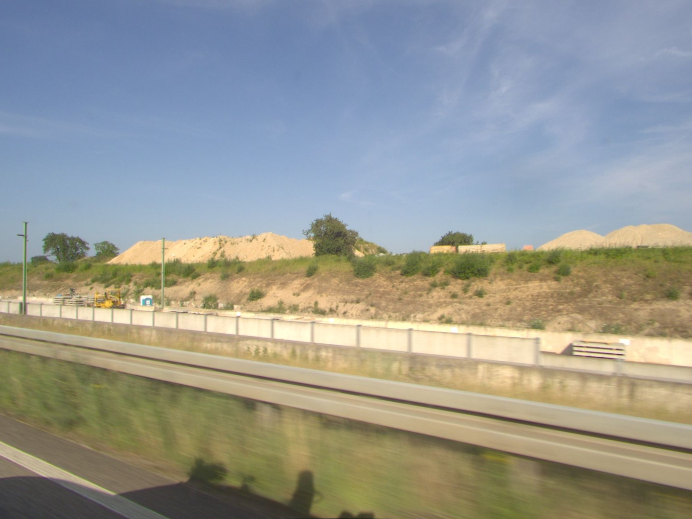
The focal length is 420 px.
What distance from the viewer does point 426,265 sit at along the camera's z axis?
157ft

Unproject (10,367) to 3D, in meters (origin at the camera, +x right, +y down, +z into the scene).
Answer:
(-4.00, 1.24, 4.94)

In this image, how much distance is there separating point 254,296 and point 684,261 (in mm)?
45511

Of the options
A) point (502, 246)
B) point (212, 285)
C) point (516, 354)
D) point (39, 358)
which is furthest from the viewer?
point (212, 285)

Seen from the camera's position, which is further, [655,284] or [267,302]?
[267,302]

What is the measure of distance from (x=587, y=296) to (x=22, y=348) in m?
40.8

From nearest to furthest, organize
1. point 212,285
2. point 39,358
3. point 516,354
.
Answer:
point 39,358
point 516,354
point 212,285

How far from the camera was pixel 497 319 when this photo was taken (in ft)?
121

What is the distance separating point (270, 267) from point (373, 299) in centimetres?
2328

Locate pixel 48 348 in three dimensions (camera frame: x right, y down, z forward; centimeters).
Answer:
(-352, 101, 492)

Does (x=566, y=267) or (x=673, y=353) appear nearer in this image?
(x=673, y=353)

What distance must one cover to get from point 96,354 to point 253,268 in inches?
2411

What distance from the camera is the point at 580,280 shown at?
39.6 metres

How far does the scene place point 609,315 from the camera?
34.1m

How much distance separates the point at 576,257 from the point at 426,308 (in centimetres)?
1660

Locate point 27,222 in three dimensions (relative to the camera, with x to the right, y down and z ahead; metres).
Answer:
(-26.71, -3.00, 34.97)

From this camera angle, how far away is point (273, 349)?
20000 mm

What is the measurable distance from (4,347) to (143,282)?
7372cm

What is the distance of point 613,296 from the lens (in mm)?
36423

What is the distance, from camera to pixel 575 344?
2480 centimetres

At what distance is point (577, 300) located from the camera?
122 feet

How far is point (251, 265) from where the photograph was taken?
66.3 metres

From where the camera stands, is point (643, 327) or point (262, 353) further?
point (643, 327)
